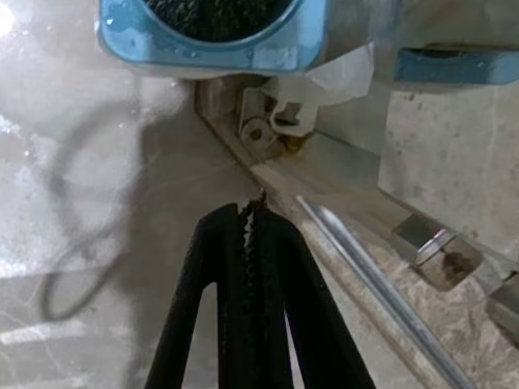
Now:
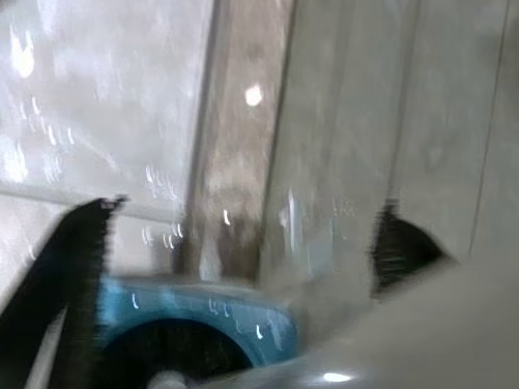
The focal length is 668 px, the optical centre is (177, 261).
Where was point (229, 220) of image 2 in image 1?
out of view
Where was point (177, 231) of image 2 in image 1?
out of view
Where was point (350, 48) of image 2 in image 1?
out of view
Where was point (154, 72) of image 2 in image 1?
out of view
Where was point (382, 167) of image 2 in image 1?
out of view
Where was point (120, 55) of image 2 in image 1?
out of view
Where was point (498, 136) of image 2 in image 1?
out of view
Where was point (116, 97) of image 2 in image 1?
out of view
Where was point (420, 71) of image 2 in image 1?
out of view
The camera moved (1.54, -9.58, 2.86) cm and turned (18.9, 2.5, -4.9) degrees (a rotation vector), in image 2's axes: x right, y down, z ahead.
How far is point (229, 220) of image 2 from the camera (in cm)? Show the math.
Same point in image 1: out of view, so can't triangulate
Estimated depth: about 44.4 cm
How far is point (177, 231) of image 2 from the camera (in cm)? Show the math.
Same point in image 1: out of view, so can't triangulate
Estimated depth: about 47.6 cm
